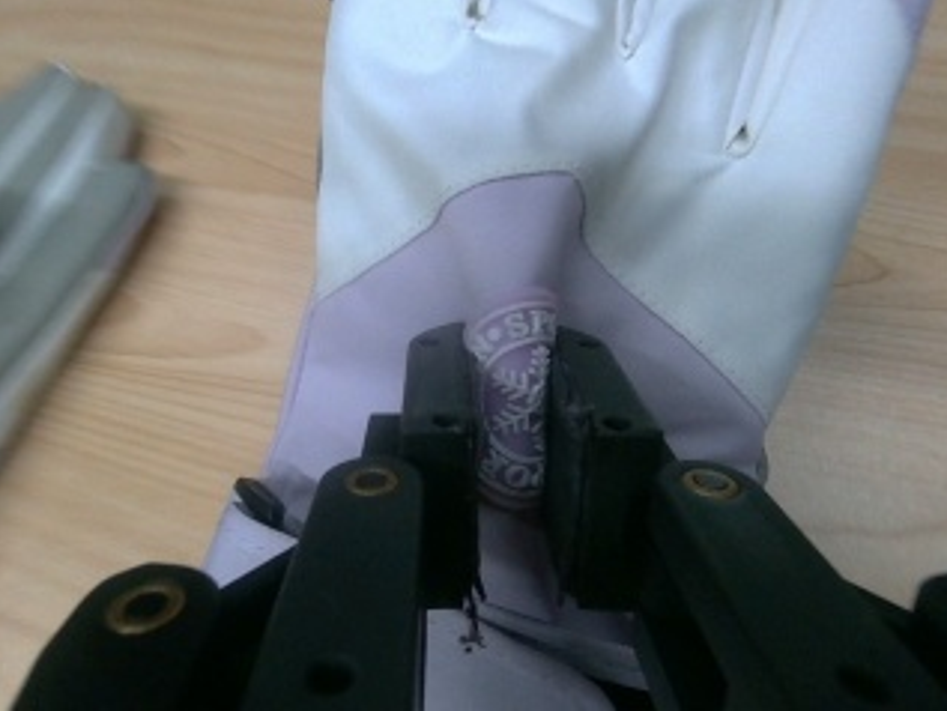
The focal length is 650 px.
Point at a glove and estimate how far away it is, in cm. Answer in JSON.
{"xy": [598, 159], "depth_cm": 9.6}
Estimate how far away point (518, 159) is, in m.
0.10
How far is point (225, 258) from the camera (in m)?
0.21
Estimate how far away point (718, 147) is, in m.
0.10
